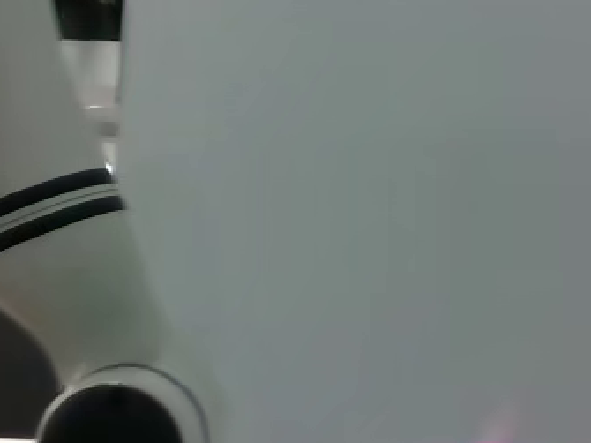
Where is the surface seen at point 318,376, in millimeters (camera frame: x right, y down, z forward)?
(16, 106, 725)

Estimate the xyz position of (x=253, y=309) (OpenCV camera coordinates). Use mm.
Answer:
(-29, 61, 736)

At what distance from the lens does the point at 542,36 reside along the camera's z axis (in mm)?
708

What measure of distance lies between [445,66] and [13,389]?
518.0cm

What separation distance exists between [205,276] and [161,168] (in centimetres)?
8.2

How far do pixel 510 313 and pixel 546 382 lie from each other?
0.051 m

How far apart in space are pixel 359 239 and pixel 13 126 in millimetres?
341

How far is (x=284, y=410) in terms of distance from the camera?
0.728 meters

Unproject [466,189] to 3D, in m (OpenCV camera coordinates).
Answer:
(0.115, -0.021, 0.713)

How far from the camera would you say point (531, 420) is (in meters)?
0.697

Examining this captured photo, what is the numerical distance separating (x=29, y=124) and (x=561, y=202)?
0.392m

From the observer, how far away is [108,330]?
435mm

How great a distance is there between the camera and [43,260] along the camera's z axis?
423 millimetres

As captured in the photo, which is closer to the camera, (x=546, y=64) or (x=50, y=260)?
(x=50, y=260)

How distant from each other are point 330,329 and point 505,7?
0.246 m

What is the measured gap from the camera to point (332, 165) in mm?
733

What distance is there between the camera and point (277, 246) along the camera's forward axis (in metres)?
0.736

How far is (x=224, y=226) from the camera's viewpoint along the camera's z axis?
2.442 feet

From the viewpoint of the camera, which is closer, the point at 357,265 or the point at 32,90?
the point at 32,90

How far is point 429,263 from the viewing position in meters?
0.715

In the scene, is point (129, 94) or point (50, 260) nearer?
point (50, 260)
